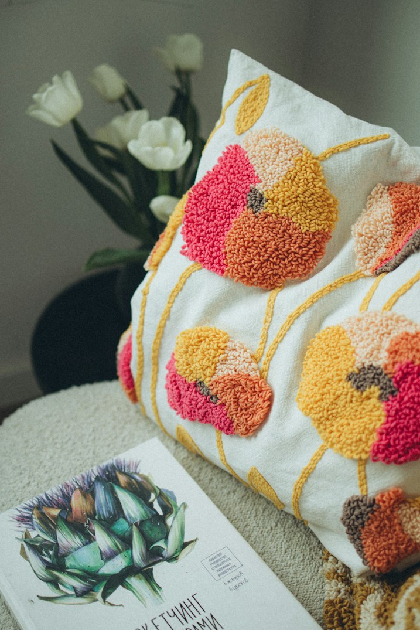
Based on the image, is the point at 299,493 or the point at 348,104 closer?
the point at 299,493

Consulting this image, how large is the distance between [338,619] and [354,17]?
89 cm

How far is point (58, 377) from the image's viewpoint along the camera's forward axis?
3.52 feet

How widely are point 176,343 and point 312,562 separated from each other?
0.28m

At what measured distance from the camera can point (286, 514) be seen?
0.70 m

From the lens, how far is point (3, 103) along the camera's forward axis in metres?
1.05

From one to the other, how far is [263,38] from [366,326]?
2.47ft

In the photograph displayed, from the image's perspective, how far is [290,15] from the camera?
3.76ft

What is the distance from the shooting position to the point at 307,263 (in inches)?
26.1

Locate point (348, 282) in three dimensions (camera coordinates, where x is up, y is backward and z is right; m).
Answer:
(0.03, -0.66, 0.14)

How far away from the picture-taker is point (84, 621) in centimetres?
58

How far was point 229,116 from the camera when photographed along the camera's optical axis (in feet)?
2.39

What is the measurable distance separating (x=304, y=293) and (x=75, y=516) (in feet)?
1.11

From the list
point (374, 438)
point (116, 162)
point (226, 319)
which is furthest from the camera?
point (116, 162)

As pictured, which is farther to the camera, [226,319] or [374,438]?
[226,319]

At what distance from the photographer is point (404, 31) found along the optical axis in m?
0.93

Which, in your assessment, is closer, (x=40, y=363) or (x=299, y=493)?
(x=299, y=493)

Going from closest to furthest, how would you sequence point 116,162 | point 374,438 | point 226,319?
point 374,438, point 226,319, point 116,162

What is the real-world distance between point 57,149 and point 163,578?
677mm

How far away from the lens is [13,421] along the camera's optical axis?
84cm

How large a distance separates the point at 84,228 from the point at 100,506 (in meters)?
0.69

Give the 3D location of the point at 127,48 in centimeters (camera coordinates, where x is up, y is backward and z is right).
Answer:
(44, -109, -14)

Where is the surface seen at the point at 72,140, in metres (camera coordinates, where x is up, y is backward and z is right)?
(0.30, -1.13, -0.24)
